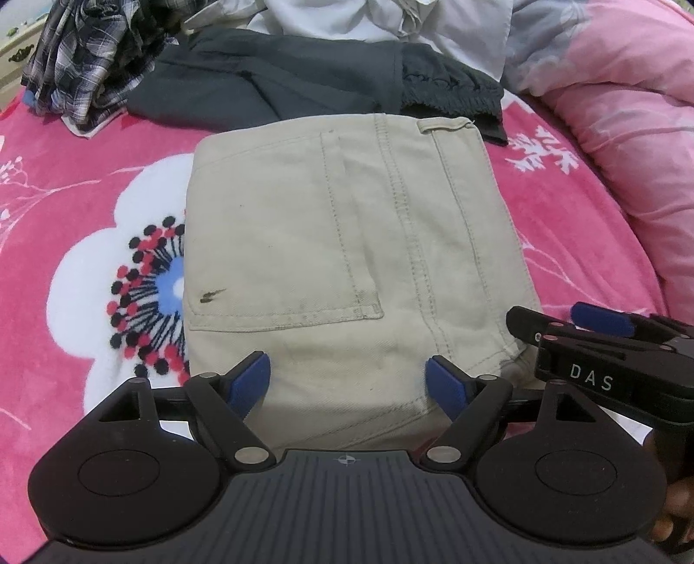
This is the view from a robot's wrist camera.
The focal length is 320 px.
> Does the camera see the spot at pixel (x=125, y=210) at a greater distance than the spot at pixel (x=409, y=470)? Reply YES or NO.
YES
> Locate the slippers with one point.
No slippers visible
> How far would I have to move to get from the spot at pixel (x=315, y=397) to the dark grey garment at (x=304, y=83) in a straight line, in centimeters?
25 cm
